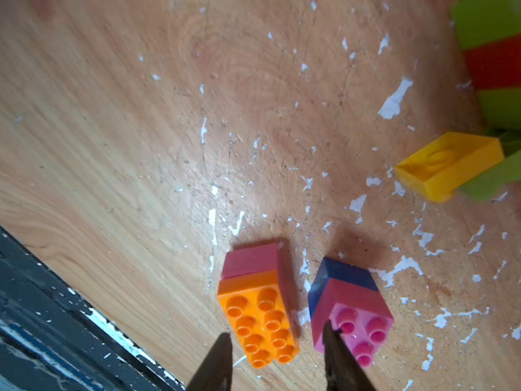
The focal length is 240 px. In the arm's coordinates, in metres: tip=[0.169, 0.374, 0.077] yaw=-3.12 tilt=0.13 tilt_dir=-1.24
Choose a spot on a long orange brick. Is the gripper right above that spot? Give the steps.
Long orange brick: pixel (259, 321)
Where the gripper would land: (282, 302)
Error right in the image ~ -0.011 m
Error up in the image ~ -0.012 m
Image right, in the arm's axes = (cos(yaw), sin(yaw)) = (cos(-3.12), sin(-3.12)) = (-1.000, -0.022)
Image up, in the arm's axes = (-sin(yaw), cos(yaw)) = (0.022, -1.000)
Move = error right * image right + error up * image up = -0.011 * (-1.000, -0.022) + (-0.012) * (0.022, -1.000) = (0.011, 0.012) m
Target = tip + move = (0.169, 0.374) + (0.011, 0.012) = (0.180, 0.386) m
Distance to move = sqrt(0.011**2 + 0.012**2) = 0.016 m
Lined up (within 0.02 m)? 0.016 < 0.02, so yes
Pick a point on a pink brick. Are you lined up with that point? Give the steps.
Pink brick: pixel (361, 325)
Where the gripper would land: (282, 302)
Error right in the image ~ 0.040 m
Error up in the image ~ -0.010 m
Image right, in the arm's axes = (cos(yaw), sin(yaw)) = (cos(-3.12), sin(-3.12)) = (-1.000, -0.022)
Image up, in the arm's axes = (-sin(yaw), cos(yaw)) = (0.022, -1.000)
Move = error right * image right + error up * image up = 0.040 * (-1.000, -0.022) + (-0.010) * (0.022, -1.000) = (-0.040, 0.009) m
Target = tip + move = (0.169, 0.374) + (-0.040, 0.009) = (0.129, 0.383) m
Distance to move = sqrt((-0.040)**2 + 0.009**2) = 0.041 m
Lined up (within 0.02 m)? 0.041 >= 0.02, so no
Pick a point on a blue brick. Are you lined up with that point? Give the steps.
Blue brick: pixel (345, 271)
Where the gripper would land: (282, 302)
Error right in the image ~ 0.037 m
Error up in the image ~ -0.001 m
Image right, in the arm's axes = (cos(yaw), sin(yaw)) = (cos(-3.12), sin(-3.12)) = (-1.000, -0.022)
Image up, in the arm's axes = (-sin(yaw), cos(yaw)) = (0.022, -1.000)
Move = error right * image right + error up * image up = 0.037 * (-1.000, -0.022) + (-0.001) * (0.022, -1.000) = (-0.037, 0.000) m
Target = tip + move = (0.169, 0.374) + (-0.037, 0.000) = (0.132, 0.374) m
Distance to move = sqrt((-0.037)**2 + 0.000**2) = 0.037 m
Lined up (within 0.02 m)? 0.037 >= 0.02, so no
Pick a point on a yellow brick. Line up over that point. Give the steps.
Yellow brick: pixel (448, 164)
Where the gripper would land: (282, 302)
Error right in the image ~ 0.070 m
Error up in the image ~ 0.062 m
Image right, in the arm's axes = (cos(yaw), sin(yaw)) = (cos(-3.12), sin(-3.12)) = (-1.000, -0.022)
Image up, in the arm's axes = (-sin(yaw), cos(yaw)) = (0.022, -1.000)
Move = error right * image right + error up * image up = 0.070 * (-1.000, -0.022) + 0.062 * (0.022, -1.000) = (-0.069, -0.064) m
Target = tip + move = (0.169, 0.374) + (-0.069, -0.064) = (0.100, 0.310) m
Distance to move = sqrt((-0.069)**2 + (-0.064)**2) = 0.094 m
Already lined up (within 0.02 m)? 0.094 >= 0.02, so no
